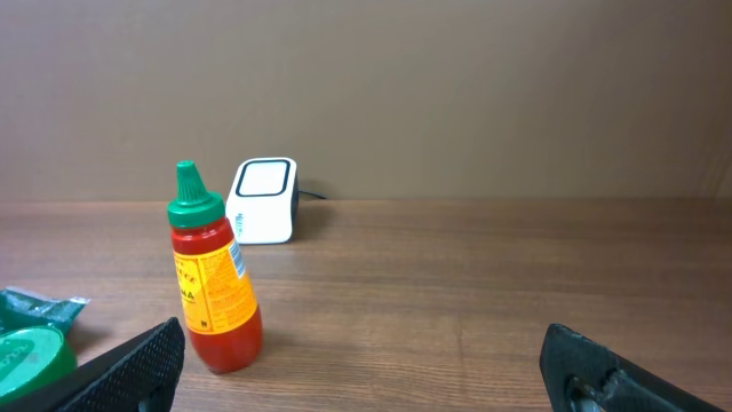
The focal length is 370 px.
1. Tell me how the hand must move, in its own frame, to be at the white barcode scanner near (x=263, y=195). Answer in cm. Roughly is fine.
Left: 14 centimetres, down: 13 centimetres and forward: 40 centimetres
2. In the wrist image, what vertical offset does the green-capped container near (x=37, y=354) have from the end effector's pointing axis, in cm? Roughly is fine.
Down: 12 centimetres
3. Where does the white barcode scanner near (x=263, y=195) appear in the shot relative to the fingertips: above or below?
Above
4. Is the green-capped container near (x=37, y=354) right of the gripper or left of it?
Left
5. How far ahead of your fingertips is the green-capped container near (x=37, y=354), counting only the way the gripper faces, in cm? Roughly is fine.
10 centimetres
